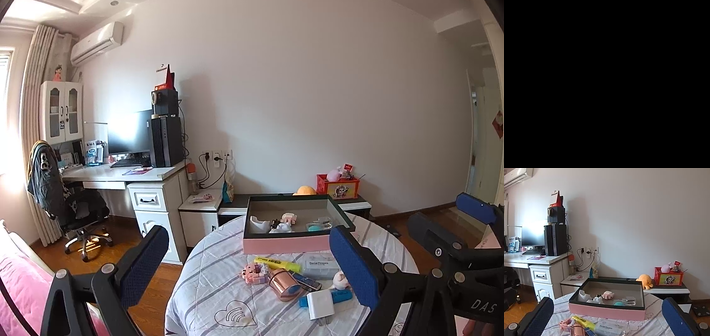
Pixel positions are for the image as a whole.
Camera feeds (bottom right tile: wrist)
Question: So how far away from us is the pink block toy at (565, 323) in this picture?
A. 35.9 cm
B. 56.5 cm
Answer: A. 35.9 cm

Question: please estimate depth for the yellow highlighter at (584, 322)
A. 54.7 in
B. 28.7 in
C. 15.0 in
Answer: C. 15.0 in

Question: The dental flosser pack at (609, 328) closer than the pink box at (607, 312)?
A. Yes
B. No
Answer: A. Yes

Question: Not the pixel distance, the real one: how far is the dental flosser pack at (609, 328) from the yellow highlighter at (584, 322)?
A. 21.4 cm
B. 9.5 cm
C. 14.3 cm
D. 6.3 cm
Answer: B. 9.5 cm

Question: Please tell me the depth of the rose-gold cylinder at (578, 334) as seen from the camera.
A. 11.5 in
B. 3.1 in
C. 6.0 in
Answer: A. 11.5 in

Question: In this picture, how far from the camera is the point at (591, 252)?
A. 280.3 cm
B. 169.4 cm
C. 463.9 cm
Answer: B. 169.4 cm

